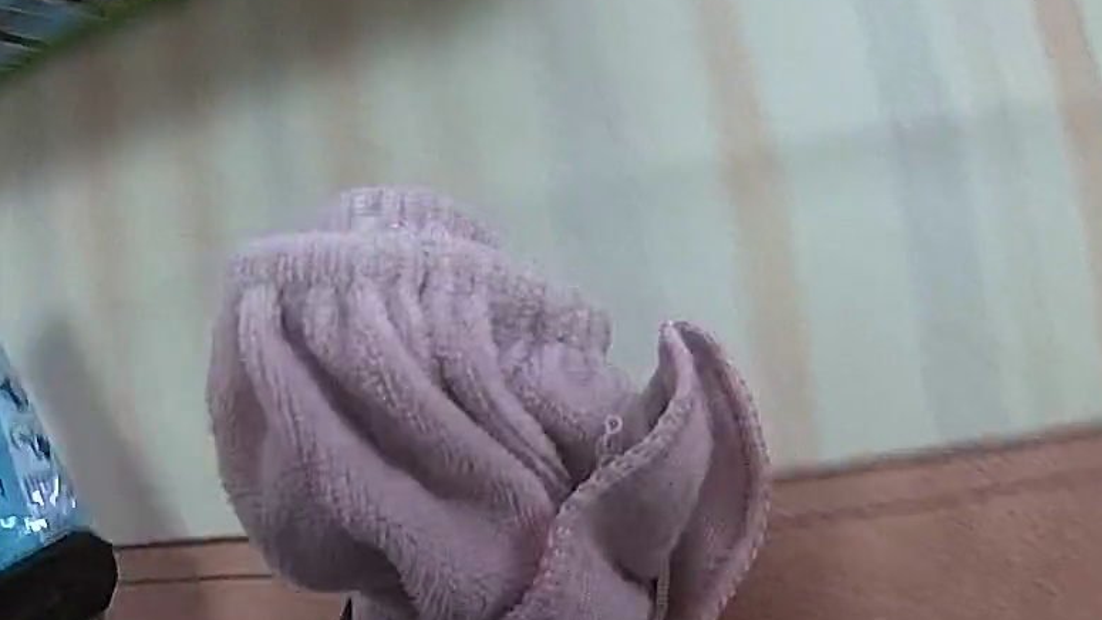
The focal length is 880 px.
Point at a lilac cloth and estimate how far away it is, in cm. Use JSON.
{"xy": [431, 437], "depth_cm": 8.7}
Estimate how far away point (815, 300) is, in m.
0.17
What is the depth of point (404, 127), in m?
0.19
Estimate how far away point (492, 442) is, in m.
0.09
